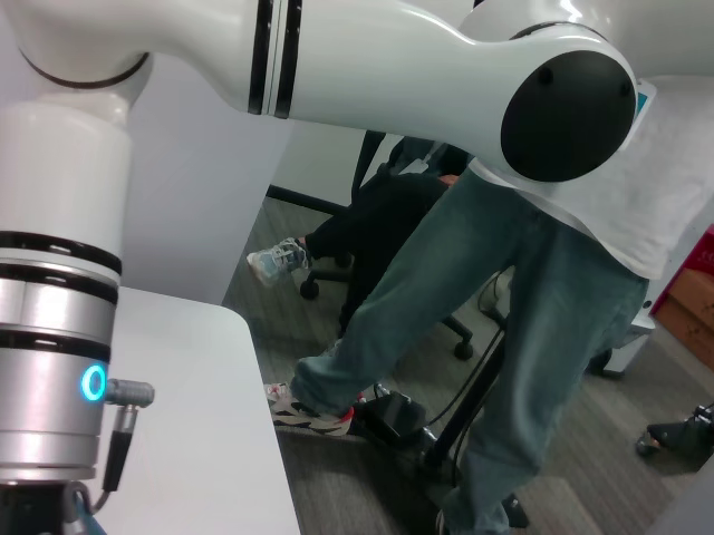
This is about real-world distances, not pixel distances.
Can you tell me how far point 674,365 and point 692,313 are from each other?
1.258 ft

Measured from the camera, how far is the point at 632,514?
1.981 meters

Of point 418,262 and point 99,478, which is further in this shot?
point 418,262

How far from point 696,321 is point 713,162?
8.392ft

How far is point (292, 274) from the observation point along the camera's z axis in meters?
2.486

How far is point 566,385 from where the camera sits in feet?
4.073

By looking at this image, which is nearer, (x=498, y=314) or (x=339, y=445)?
(x=339, y=445)

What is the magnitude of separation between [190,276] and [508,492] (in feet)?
2.997

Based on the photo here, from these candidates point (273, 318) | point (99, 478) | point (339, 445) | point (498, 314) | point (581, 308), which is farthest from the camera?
point (498, 314)

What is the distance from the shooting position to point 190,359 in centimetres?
60.3

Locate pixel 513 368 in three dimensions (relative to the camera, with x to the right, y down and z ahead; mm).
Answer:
(305, 179, 1271)

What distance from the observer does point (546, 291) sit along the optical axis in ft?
3.920

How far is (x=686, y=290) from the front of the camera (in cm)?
335.0

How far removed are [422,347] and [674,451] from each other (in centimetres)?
93.7

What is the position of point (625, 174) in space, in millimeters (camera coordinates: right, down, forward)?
(416, -148, 1035)

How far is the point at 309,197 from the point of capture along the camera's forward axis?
2.942m

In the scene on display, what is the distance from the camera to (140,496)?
1.505 feet
